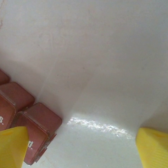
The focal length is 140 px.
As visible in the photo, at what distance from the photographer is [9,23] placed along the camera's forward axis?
10.3 cm

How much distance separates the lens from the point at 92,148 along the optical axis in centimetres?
10.6

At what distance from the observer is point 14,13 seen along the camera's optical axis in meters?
0.099

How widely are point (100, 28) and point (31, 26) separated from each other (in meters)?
0.050

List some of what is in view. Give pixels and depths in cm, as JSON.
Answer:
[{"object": "containers", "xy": [4, 105], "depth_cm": 9.6}]

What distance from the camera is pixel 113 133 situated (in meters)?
0.097

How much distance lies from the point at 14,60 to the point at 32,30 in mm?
29

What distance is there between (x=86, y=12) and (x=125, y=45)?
31 mm

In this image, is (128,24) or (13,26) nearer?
(128,24)

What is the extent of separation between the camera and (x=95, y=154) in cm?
10.7

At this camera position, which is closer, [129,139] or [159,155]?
[159,155]

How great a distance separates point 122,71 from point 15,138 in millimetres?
73

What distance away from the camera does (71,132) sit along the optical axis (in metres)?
0.109

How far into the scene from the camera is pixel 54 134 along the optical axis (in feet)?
0.324

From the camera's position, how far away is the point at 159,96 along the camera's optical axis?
0.268 ft

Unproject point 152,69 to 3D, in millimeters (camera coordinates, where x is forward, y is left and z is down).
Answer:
(79, -39, -8)

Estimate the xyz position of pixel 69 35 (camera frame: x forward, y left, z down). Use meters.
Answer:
(0.090, 0.010, -0.032)
